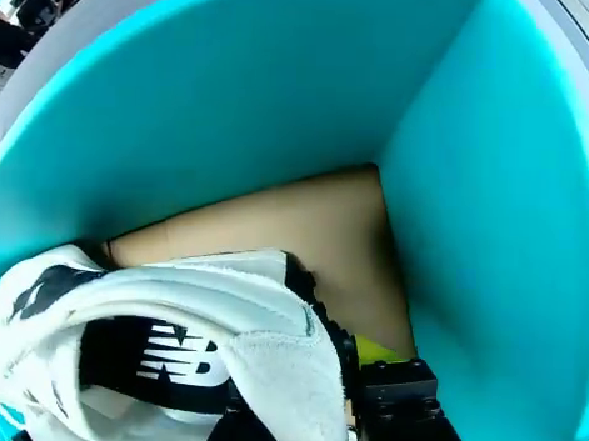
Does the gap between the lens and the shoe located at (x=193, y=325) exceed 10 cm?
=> no
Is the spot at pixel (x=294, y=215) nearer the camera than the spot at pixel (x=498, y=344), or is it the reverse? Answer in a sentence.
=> Measured from the camera, the closer of the spot at pixel (x=294, y=215) and the spot at pixel (x=498, y=344) is the spot at pixel (x=498, y=344).
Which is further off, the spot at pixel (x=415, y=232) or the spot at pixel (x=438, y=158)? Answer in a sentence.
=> Between the spot at pixel (x=415, y=232) and the spot at pixel (x=438, y=158), the greater distance from the camera belongs to the spot at pixel (x=415, y=232).
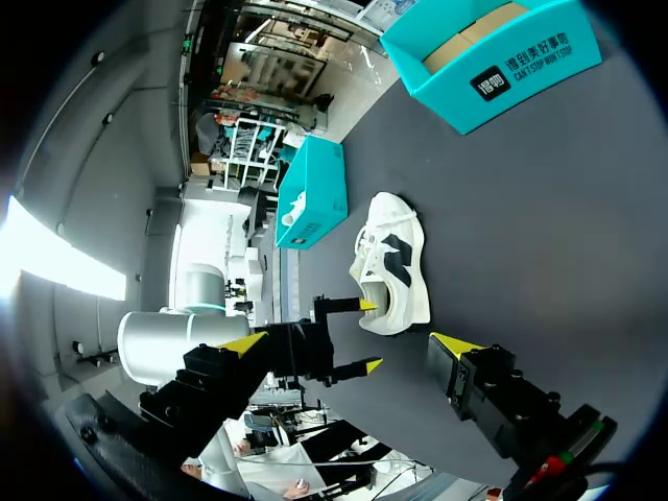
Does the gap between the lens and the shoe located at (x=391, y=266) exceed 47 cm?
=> no
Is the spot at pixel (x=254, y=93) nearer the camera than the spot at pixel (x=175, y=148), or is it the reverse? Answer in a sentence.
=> Measured from the camera, the closer of the spot at pixel (x=254, y=93) and the spot at pixel (x=175, y=148) is the spot at pixel (x=254, y=93).
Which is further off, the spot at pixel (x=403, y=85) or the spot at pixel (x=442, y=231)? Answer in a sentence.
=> Between the spot at pixel (x=403, y=85) and the spot at pixel (x=442, y=231), the greater distance from the camera belongs to the spot at pixel (x=403, y=85).
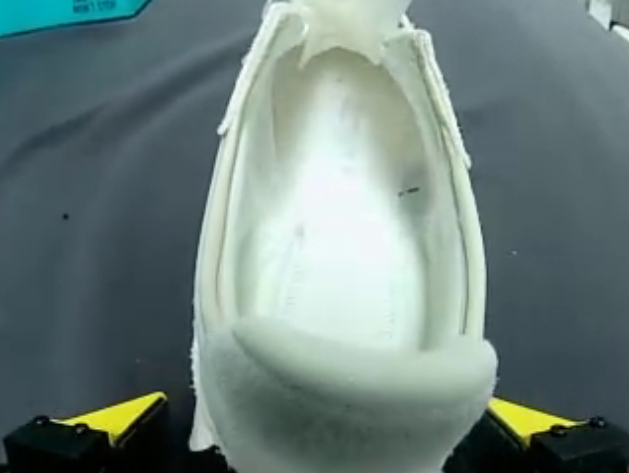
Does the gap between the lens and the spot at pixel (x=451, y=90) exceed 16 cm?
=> yes
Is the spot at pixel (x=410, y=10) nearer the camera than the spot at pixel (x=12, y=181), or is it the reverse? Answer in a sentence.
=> Measured from the camera, the closer of the spot at pixel (x=410, y=10) and the spot at pixel (x=12, y=181) is the spot at pixel (x=12, y=181).
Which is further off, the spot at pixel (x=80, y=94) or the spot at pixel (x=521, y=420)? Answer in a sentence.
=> Between the spot at pixel (x=80, y=94) and the spot at pixel (x=521, y=420), the greater distance from the camera belongs to the spot at pixel (x=80, y=94).
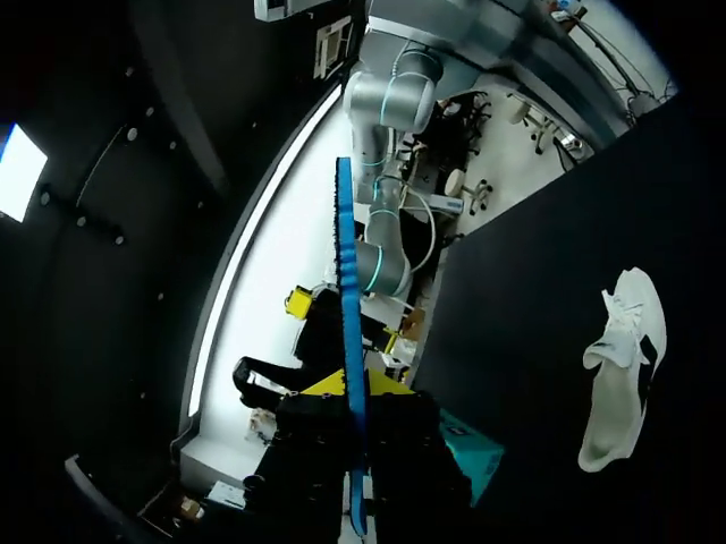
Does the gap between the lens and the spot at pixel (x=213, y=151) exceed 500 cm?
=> no
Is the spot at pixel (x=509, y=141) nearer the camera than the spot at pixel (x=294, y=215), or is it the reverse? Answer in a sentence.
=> Measured from the camera, the closer of the spot at pixel (x=509, y=141) and the spot at pixel (x=294, y=215) is the spot at pixel (x=509, y=141).
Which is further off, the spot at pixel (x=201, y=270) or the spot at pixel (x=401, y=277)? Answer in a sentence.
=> Between the spot at pixel (x=201, y=270) and the spot at pixel (x=401, y=277), the greater distance from the camera belongs to the spot at pixel (x=201, y=270).
